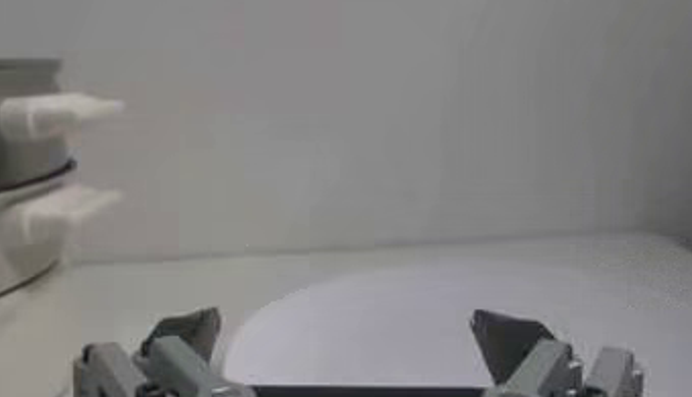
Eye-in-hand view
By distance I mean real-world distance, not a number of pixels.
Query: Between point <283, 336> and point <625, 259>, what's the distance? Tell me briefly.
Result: The distance from point <283, 336> to point <625, 259> is 392 mm.
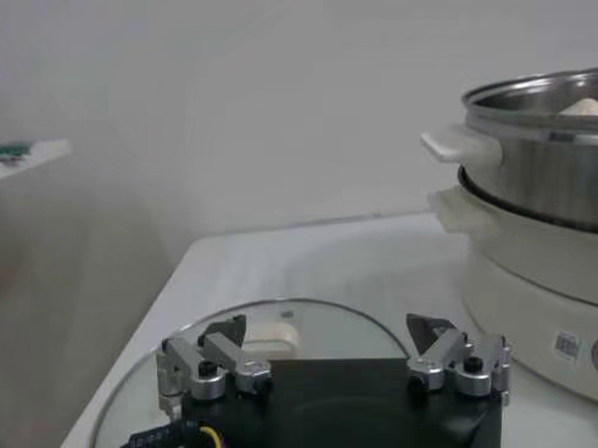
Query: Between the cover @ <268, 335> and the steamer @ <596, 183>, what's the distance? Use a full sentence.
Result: The distance from the cover @ <268, 335> to the steamer @ <596, 183> is 252 mm.
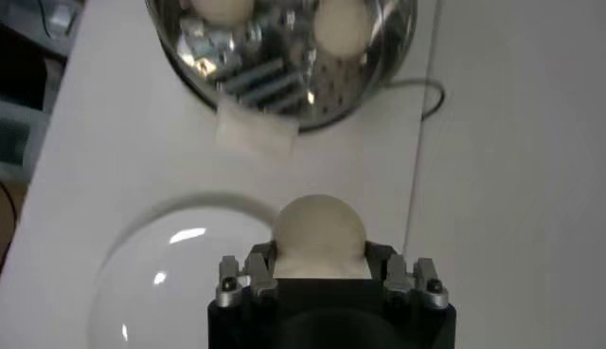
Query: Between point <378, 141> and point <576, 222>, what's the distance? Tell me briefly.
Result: The distance from point <378, 141> to point <576, 222> is 479 mm.
